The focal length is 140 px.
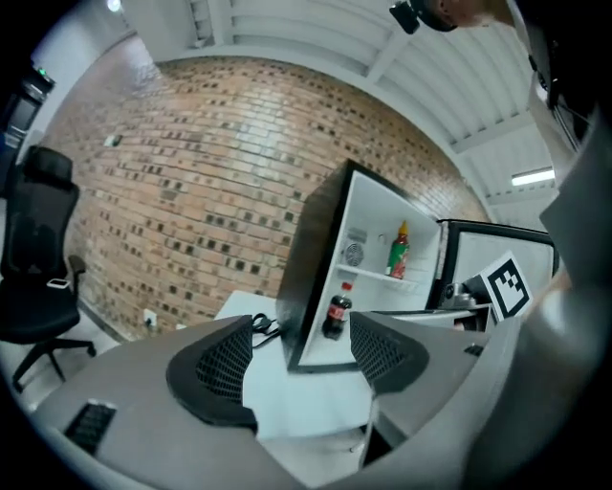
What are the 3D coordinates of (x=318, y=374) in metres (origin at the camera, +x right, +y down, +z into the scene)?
(0.036, 0.321, 0.279)

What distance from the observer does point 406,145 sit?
3.170 feet

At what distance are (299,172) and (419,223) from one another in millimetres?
632

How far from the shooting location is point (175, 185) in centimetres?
60.8

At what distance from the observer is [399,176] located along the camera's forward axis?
36.56 inches

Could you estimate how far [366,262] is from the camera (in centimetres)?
53.8

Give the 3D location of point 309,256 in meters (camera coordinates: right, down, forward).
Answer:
(0.013, 0.033, 0.340)

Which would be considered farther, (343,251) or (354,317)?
(343,251)

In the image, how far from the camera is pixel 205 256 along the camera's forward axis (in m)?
0.652

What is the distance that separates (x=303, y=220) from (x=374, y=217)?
24.9cm

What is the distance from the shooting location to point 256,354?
29.8cm

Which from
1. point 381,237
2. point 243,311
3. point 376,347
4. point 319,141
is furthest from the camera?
point 319,141

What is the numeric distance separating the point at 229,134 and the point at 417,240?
107.1 centimetres

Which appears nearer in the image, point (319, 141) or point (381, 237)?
point (381, 237)

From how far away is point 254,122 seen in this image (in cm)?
69.8

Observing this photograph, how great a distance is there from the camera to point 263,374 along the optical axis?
0.242m

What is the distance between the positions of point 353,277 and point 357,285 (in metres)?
0.042
